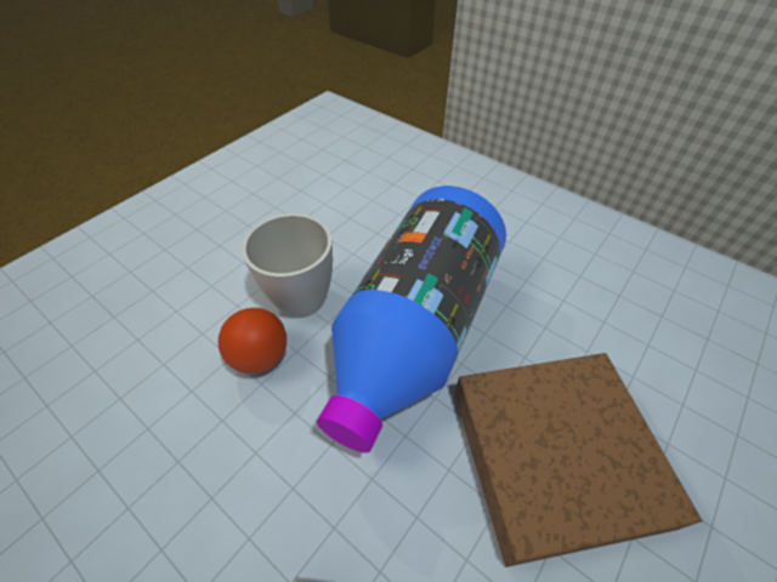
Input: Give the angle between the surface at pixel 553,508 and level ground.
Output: about 0°
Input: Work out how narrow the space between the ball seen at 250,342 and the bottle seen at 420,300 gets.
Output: about 31 mm
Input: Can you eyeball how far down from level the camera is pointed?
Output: about 51°
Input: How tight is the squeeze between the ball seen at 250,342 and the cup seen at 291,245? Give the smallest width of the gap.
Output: about 8 mm
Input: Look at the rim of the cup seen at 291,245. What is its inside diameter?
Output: about 49 mm
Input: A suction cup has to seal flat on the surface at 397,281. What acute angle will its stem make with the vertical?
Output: about 9°
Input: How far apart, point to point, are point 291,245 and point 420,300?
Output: about 117 mm
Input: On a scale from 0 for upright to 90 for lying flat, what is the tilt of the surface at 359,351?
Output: about 52°
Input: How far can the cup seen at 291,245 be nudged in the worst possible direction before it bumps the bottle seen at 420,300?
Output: about 22 mm
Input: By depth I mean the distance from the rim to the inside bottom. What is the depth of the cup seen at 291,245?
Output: about 53 mm
